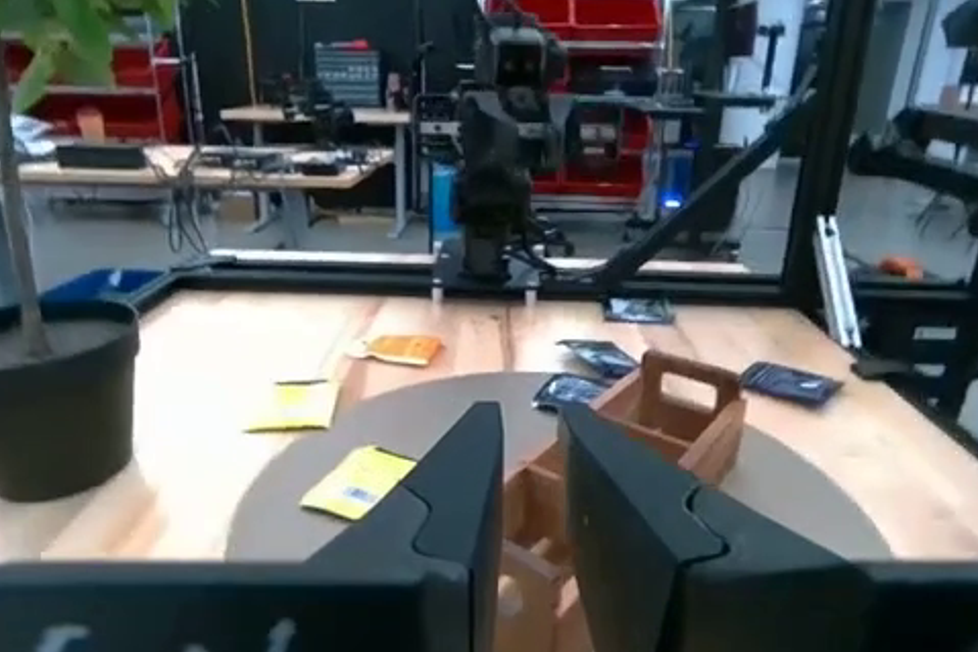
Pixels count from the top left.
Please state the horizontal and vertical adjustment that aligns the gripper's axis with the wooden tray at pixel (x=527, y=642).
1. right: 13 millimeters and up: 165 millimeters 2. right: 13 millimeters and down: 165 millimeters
2
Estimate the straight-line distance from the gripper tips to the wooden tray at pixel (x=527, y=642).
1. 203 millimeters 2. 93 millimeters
1
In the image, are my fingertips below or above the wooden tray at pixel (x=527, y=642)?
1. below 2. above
2
